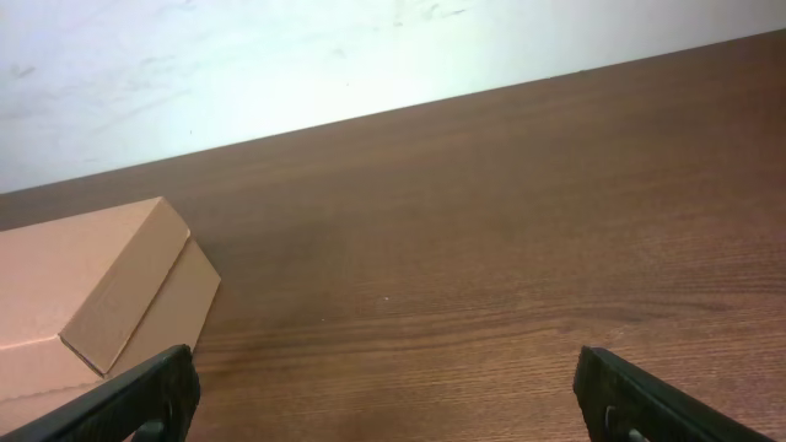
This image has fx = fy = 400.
Quick one: lateral offset from the jaws to the box seen at (86, 263)?
left 200 mm
Given the gripper's current pointing direction, how far ahead of the fingertips is the box seen at (86, 263)?
151 mm
